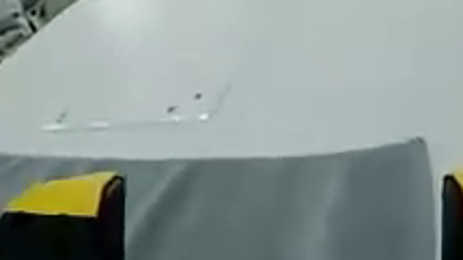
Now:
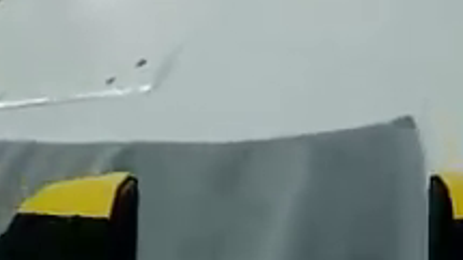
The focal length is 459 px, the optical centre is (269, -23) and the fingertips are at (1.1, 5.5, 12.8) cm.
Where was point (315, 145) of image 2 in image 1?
[344, 161]
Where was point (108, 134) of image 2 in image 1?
[172, 153]
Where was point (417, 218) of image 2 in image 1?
[427, 225]
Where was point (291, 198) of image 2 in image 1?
[326, 202]
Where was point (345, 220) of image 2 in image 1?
[368, 219]
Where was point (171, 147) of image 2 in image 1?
[228, 162]
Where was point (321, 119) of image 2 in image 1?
[350, 143]
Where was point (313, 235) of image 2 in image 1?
[340, 241]
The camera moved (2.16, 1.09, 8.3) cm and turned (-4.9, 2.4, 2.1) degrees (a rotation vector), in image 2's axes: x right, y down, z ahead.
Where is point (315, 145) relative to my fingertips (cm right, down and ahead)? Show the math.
Match in image 1: (344, 161)
Lens distortion: too large to triangulate
Depth by eye ≈ 24.6 cm
Right of the camera ≈ 2.6 cm
Down from the camera ≈ 9.5 cm
Offset = (right, down, depth) - fingertips = (2.6, 9.5, 24.6) - (1.1, 5.5, 12.8) = (1.5, 4.0, 11.8) cm
Would the fingertips close on that exact spot? no
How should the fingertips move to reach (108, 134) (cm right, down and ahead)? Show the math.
Match in image 1: (172, 153)
Lens distortion: too large to triangulate
Depth by eye ≈ 33.2 cm
Right of the camera ≈ -12.8 cm
Down from the camera ≈ 12.4 cm
Offset = (right, down, depth) - fingertips = (-12.8, 12.4, 33.2) - (1.1, 5.5, 12.8) = (-13.9, 6.9, 20.4) cm
Would the fingertips close on that exact spot? no
